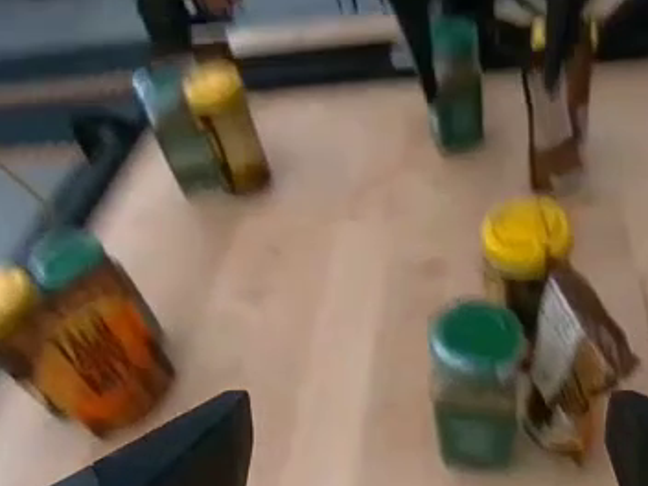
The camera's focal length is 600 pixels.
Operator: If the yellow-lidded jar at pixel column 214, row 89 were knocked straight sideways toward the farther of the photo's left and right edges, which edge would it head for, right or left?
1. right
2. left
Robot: 1
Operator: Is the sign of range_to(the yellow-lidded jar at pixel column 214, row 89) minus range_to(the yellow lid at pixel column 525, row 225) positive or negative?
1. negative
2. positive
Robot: 2
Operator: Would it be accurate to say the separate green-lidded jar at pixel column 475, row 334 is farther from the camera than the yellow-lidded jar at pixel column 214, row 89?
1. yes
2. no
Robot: 2
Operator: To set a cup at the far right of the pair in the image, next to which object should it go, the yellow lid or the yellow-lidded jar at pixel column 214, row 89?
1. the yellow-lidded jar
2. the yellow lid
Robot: 2
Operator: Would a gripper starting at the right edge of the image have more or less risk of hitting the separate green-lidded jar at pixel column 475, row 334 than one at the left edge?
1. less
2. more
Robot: 2
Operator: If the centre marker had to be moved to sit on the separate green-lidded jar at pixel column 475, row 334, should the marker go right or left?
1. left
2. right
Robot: 2
